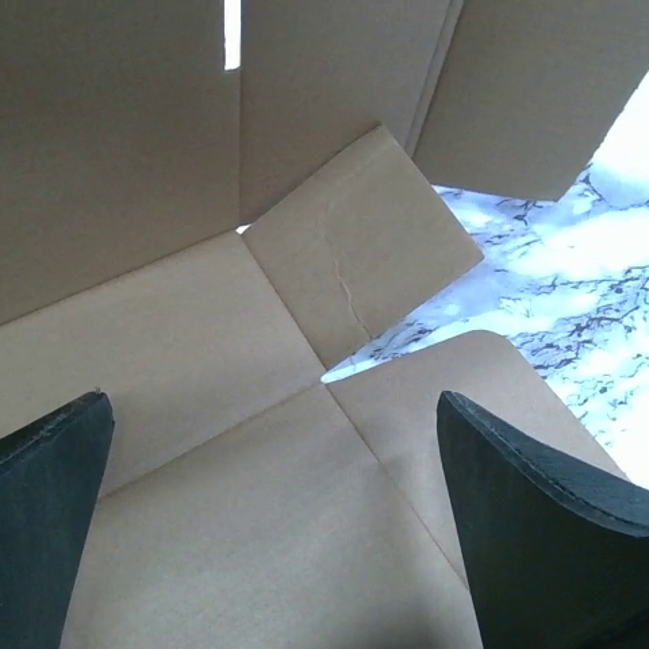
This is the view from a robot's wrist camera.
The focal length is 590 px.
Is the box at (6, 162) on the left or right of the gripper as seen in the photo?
left

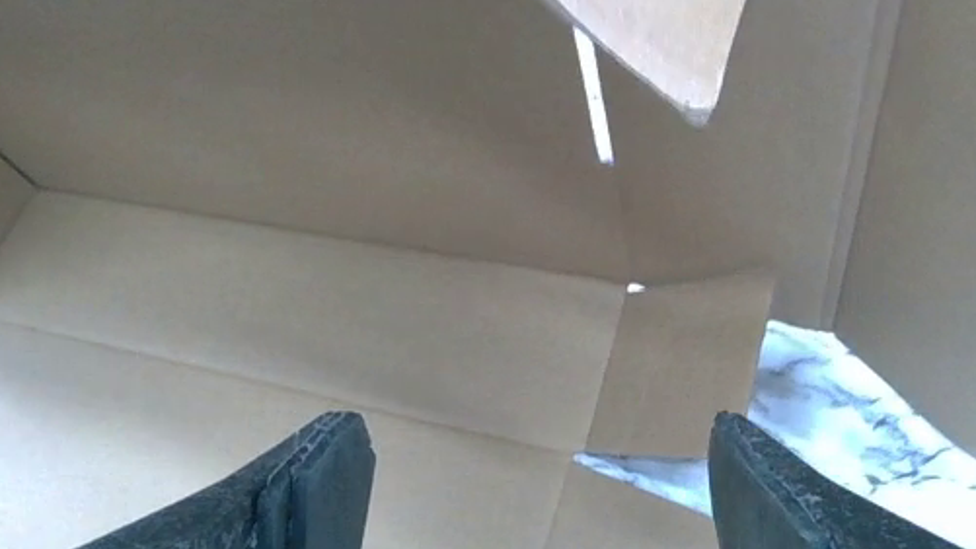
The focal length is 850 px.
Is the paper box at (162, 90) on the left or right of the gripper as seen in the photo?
left

